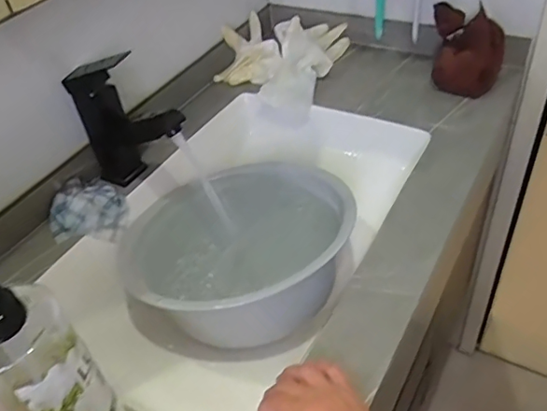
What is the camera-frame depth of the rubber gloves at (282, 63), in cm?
96.0
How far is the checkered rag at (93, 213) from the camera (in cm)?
73.1
